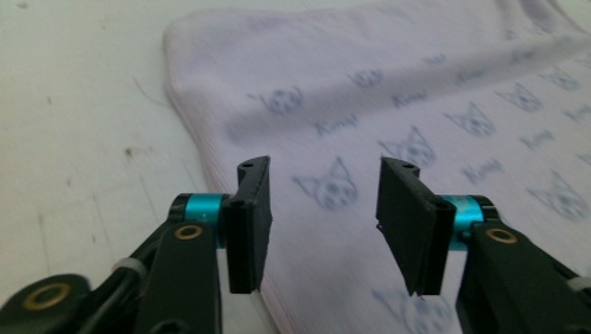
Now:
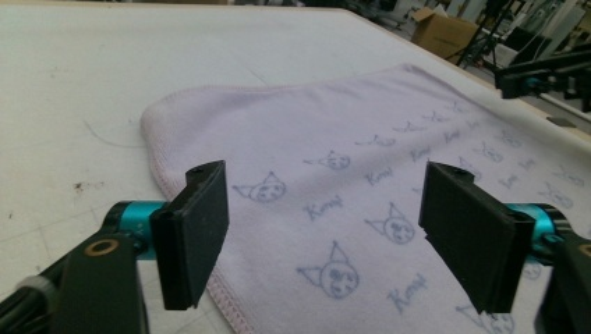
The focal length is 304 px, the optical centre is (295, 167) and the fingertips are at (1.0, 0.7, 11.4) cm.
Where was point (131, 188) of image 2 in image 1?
[179, 154]
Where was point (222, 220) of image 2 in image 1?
[268, 210]
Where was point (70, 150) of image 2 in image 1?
[120, 112]
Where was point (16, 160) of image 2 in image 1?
[72, 123]
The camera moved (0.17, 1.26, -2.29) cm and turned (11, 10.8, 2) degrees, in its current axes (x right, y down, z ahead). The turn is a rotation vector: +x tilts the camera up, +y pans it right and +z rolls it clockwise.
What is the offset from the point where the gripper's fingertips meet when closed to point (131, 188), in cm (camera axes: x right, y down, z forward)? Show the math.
Match in image 1: (179, 154)
Lens distortion: small
Corrected for the turn = (179, 154) rotated by (-11, -10.8, -2) degrees = (106, 220)
Parallax in y = 220 - 188 = 32 px
Pixels from centre = 220 - 167 = 53 px
Depth = (focal length * move down - pixels from centre * move ahead) / parallax = (304 * 1.26 - 53 * (-2.29)) / 32 = (383.04 - (-121.37)) / 32 = 504.41 / 32 = 15.8 cm
Right of the camera = (x - centre x) * depth / focal length = (131 - 295) * 15.8 / 304 = -8.5 cm
Down from the camera = (y - centre y) * depth / focal length = (188 - 167) * 15.8 / 304 = 1.1 cm
From the fingertips = (right, down, depth) - fingertips = (-8.5, 1.1, 15.8) - (1.0, 0.7, 11.4) = (-9.5, 0.4, 4.4) cm
If I closed now, would that point be between the fingertips? no
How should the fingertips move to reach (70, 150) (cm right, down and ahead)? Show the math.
Match in image 1: (120, 112)
Lens distortion: small
Corrected for the turn = (120, 112) rotated by (-11, -10.8, -2) degrees = (36, 176)
Parallax in x = 36 - 70 = -34 px
Pixels from centre = 36 - 295 = -259 px
Depth = (focal length * move right - pixels from centre * move ahead) / parallax = (304 * 0.17 - (-259) * (-2.29)) / (-34) = (51.68 - 593.11) / (-34) = -541.43 / (-34) = 15.9 cm
Right of the camera = (x - centre x) * depth / focal length = (70 - 295) * 15.9 / 304 = -11.8 cm
Down from the camera = (y - centre y) * depth / focal length = (150 - 167) * 15.9 / 304 = -0.9 cm
From the fingertips = (right, down, depth) - fingertips = (-11.8, -0.9, 15.9) - (1.0, 0.7, 11.4) = (-12.8, -1.6, 4.5) cm
If I closed now, would that point be between the fingertips? no
